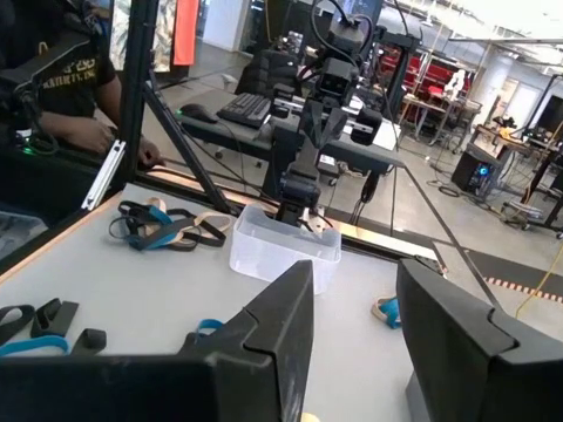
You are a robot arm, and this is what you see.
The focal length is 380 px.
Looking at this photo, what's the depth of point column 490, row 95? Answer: 483 centimetres
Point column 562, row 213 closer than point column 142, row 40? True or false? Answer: false
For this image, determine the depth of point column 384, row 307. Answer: 68 centimetres
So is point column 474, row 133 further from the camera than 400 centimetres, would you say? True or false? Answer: true
